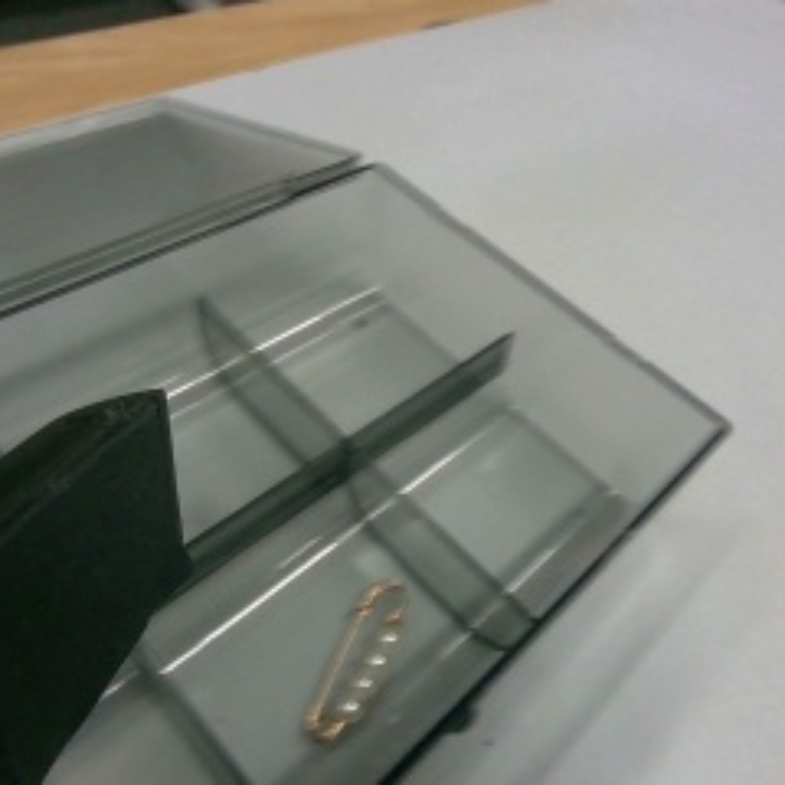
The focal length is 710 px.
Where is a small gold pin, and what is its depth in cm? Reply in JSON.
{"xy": [358, 659], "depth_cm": 15.7}
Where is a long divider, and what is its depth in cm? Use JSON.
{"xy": [367, 433], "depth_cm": 18.1}
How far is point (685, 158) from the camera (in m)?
0.331
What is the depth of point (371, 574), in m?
0.170
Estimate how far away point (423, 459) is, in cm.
19.4
